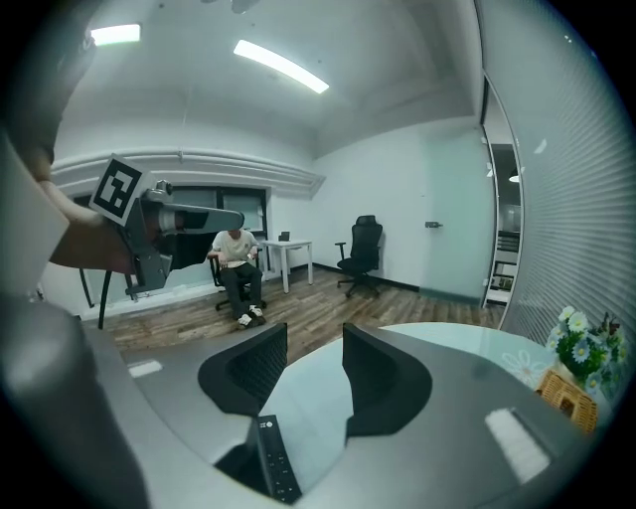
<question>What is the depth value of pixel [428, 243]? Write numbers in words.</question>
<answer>One hundred seventy-nine centimetres</answer>
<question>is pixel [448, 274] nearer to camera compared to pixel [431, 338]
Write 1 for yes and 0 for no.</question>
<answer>0</answer>
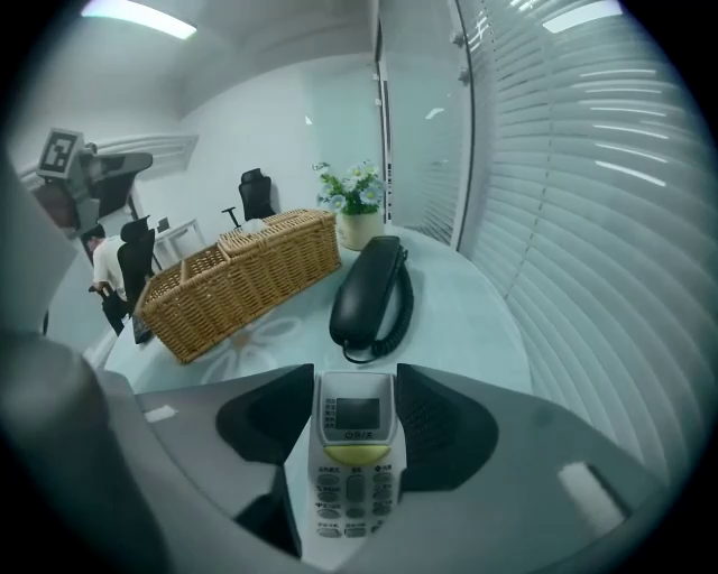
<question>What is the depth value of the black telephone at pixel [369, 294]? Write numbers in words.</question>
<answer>Eighteen centimetres</answer>
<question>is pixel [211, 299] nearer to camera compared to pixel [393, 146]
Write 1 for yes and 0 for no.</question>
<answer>1</answer>
